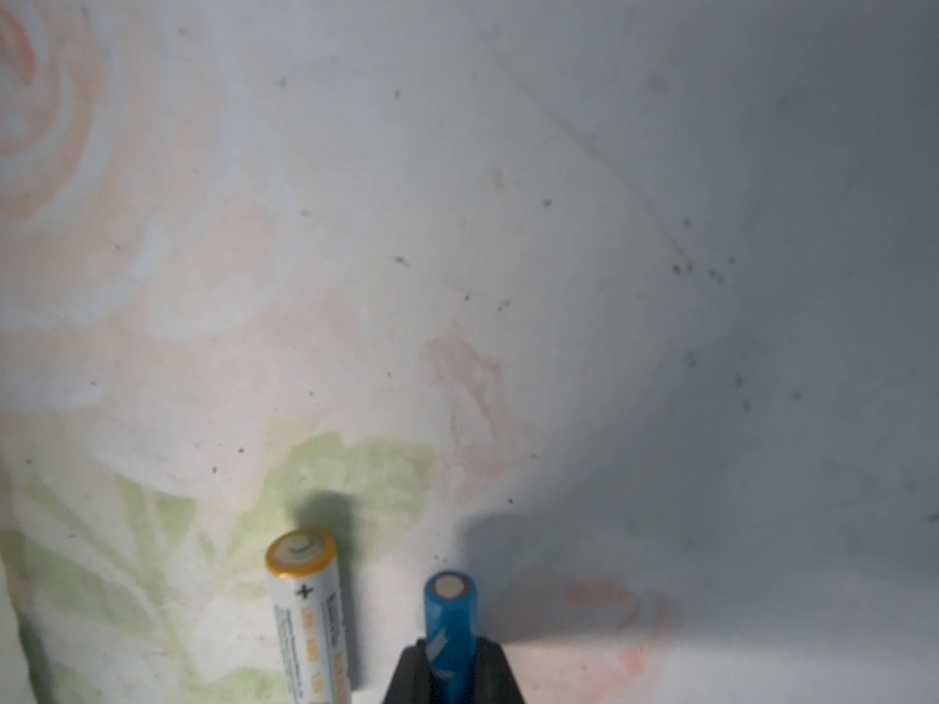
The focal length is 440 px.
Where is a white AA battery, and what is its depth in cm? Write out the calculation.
Pixel: (311, 636)
Edge pixels: (278, 639), (345, 632)
Size in the image = √((345 - 278)² + (639 - 632)²) = 67 px
True size ≈ 1.4 cm
Depth = focal length · true size / size in the image = 440 · 1.4 / 67 = 9.2 cm
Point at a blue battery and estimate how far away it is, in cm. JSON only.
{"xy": [449, 610], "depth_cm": 8.4}
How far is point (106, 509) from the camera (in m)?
0.107
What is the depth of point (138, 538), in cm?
10.8
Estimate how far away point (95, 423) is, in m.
0.099
